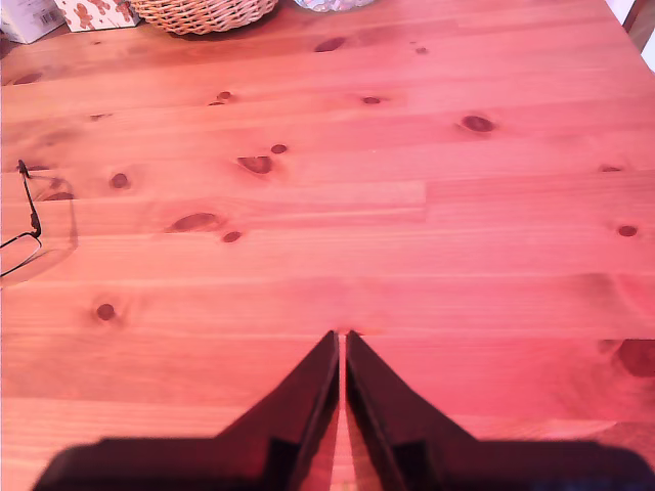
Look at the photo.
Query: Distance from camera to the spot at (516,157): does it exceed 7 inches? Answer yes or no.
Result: yes
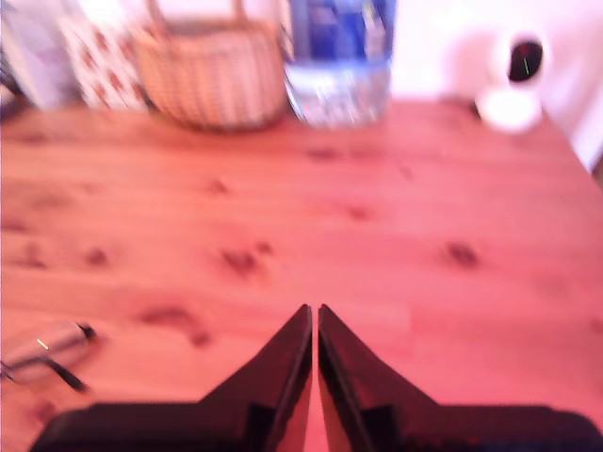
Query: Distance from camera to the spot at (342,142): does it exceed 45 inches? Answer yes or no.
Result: no
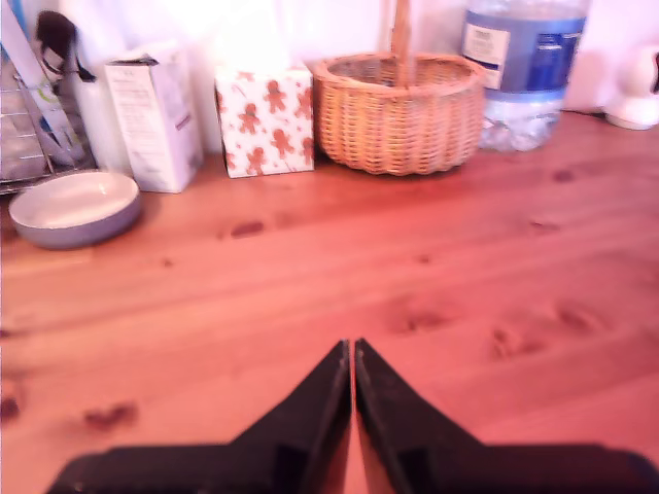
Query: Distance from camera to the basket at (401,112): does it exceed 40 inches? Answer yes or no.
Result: no
